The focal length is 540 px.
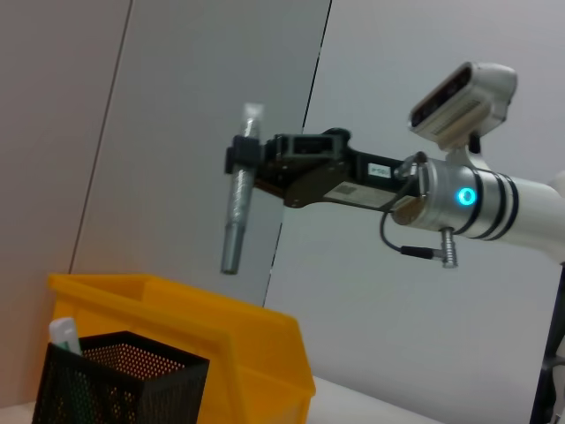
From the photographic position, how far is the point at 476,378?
0.73 m

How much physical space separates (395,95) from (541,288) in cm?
34.0

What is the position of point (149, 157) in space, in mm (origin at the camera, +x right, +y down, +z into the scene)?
(-134, -60, 569)

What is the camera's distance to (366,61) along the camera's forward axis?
83.7 cm

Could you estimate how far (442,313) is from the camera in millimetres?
756

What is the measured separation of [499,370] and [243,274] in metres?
0.37

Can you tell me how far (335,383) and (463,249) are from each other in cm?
26.9

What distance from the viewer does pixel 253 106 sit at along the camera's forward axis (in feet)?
2.39

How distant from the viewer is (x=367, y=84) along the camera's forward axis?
0.83 meters

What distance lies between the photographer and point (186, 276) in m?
0.66

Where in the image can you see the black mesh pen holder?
(124, 380)

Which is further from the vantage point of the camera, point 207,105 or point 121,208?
point 207,105

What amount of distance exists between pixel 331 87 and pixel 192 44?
1.027ft

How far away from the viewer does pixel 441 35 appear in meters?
0.80

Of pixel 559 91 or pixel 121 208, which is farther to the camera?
pixel 559 91

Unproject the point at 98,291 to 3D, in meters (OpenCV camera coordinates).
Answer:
(-0.148, 0.063, 0.450)

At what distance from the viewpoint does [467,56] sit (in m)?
0.78

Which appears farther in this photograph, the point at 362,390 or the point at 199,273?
the point at 362,390
